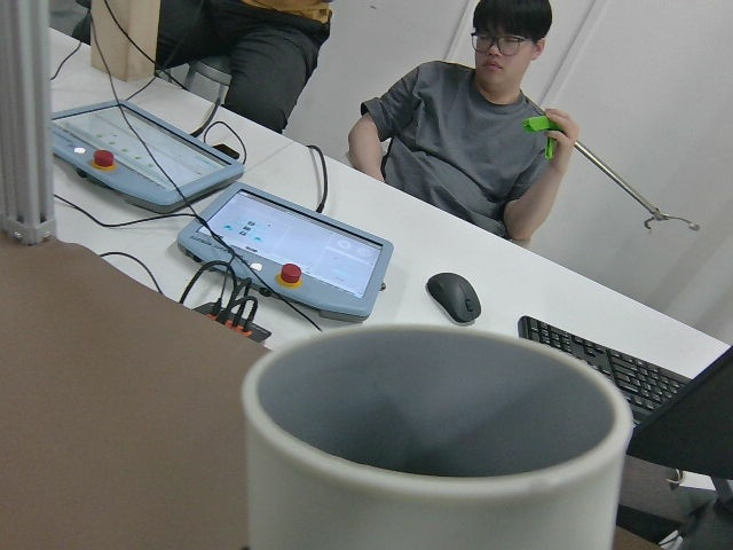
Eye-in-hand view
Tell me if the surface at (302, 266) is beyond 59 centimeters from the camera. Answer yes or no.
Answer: yes
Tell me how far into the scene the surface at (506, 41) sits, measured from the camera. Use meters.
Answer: approx. 1.326 meters
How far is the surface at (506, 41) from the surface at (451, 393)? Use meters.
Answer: approx. 1.367 meters
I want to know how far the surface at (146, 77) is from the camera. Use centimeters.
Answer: approx. 119.2 centimeters
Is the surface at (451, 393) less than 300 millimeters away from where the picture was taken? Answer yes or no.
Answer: yes
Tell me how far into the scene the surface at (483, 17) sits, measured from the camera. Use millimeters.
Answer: approx. 1336 millimeters
